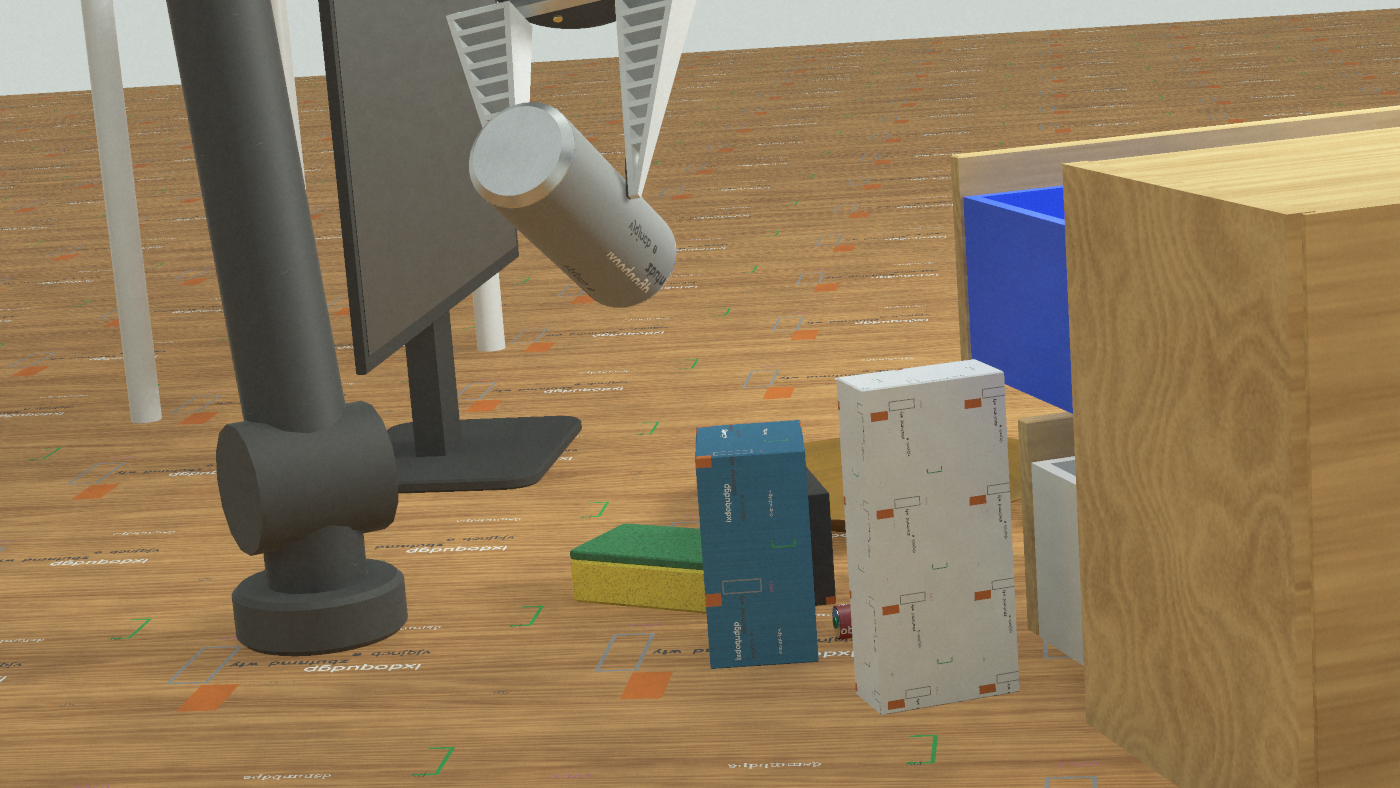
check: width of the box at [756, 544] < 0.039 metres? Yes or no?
No
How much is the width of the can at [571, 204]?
About 0.05 metres
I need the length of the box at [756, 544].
About 0.15 metres
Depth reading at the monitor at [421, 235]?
About 2.02 metres
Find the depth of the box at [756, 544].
About 1.53 metres
